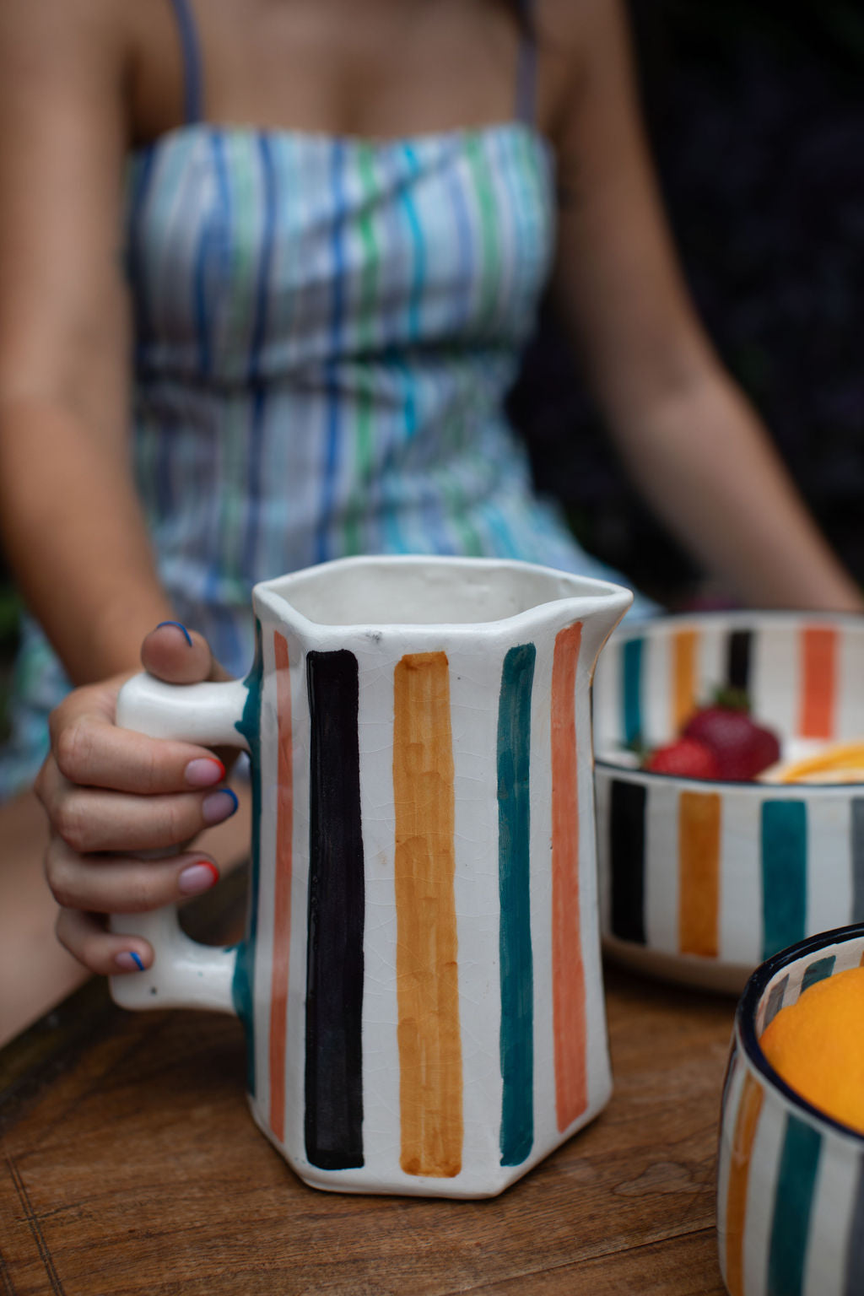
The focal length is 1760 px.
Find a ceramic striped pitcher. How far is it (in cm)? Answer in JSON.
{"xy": [408, 868], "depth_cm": 49.4}
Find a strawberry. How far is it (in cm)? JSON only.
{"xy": [733, 739], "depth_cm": 68.7}
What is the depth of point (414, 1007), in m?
0.499
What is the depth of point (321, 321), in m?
0.911
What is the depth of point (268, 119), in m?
0.891
